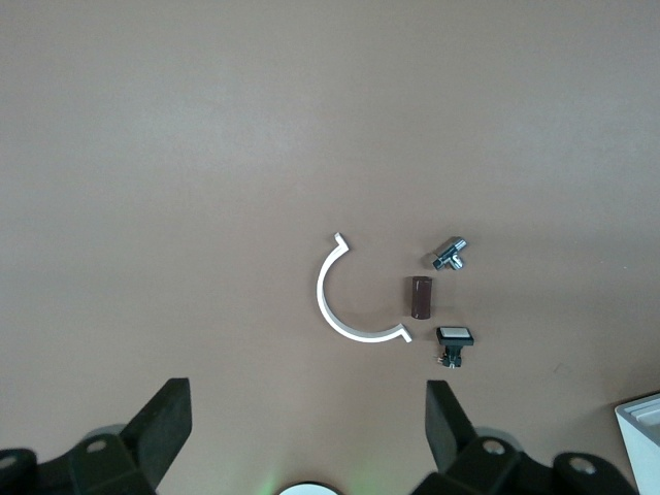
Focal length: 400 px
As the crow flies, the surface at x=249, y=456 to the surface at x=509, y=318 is 496 millimeters.
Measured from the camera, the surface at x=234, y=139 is 591 millimeters away.
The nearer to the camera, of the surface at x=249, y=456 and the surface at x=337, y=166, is the surface at x=337, y=166.
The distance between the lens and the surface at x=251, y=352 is 653 millimeters.
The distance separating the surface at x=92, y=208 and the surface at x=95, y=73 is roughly 200 millimeters.
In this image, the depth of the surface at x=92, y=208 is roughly 621 millimeters.
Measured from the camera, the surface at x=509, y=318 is 621 millimeters away.
